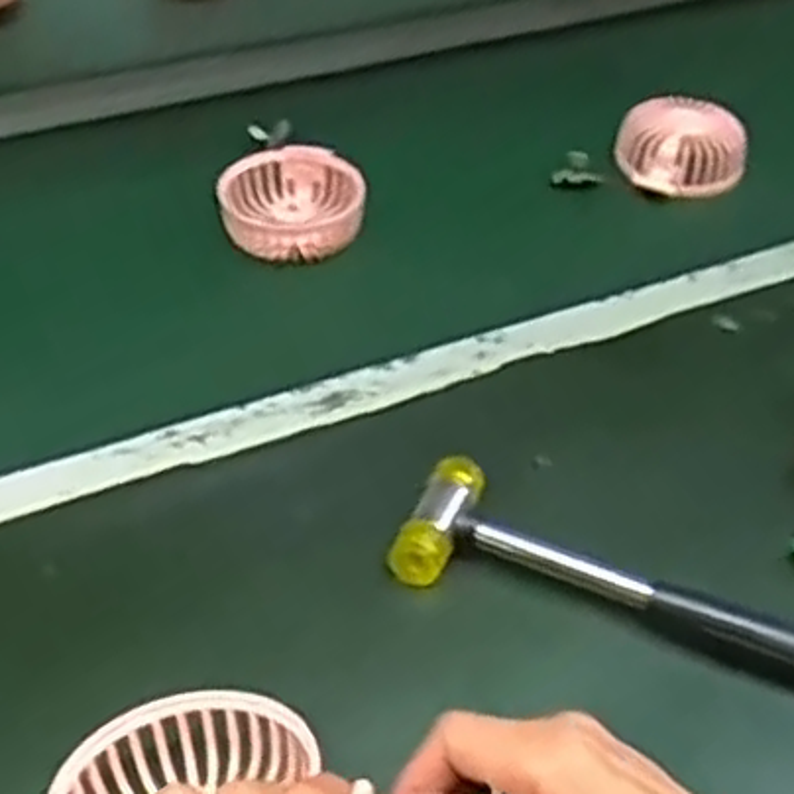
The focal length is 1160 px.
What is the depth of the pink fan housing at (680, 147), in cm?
81.8
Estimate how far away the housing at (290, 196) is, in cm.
75.6
